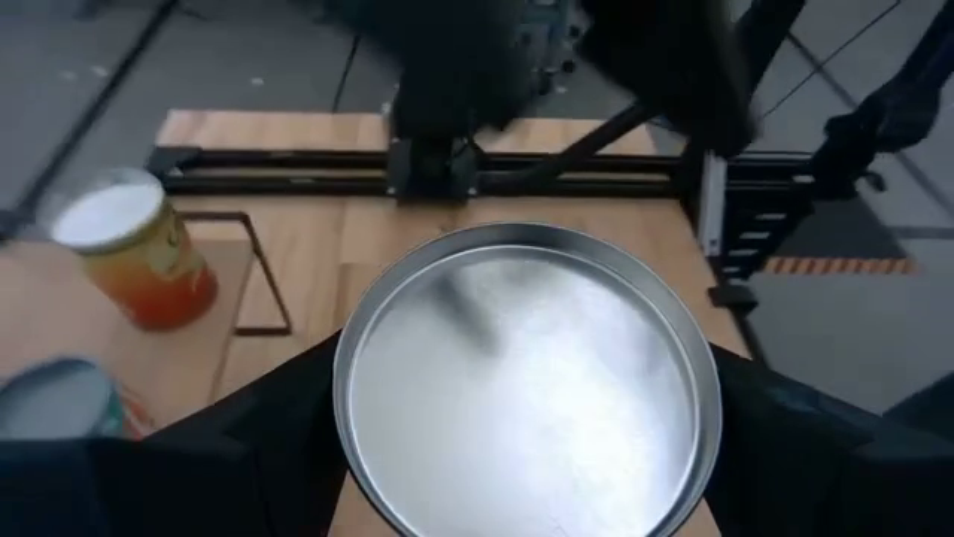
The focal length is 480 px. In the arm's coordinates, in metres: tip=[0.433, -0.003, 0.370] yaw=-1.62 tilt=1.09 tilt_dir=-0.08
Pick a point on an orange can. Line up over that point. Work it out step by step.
Orange can: pixel (142, 246)
Where the gripper would land: (524, 357)
Error right in the image ≈ -0.214 m
Error up in the image ≈ 0.152 m
Image right, in the arm's axes = (cos(yaw), sin(yaw)) = (cos(-1.62), sin(-1.62)) = (-0.049, -0.999)
Image up, in the arm's axes = (-sin(yaw), cos(yaw)) = (0.999, -0.049)
Move = error right × image right + error up × image up = -0.214 × (-0.049, -0.999) + 0.152 × (0.999, -0.049) = (0.162, 0.206) m
Goal = tip + move = (0.433, -0.003) + (0.162, 0.206) = (0.595, 0.203) m
Distance to move = √(0.162² + 0.206²) = 0.262 m
Lined up already (within 0.02 m)? 0.262 ≥ 0.02, so no
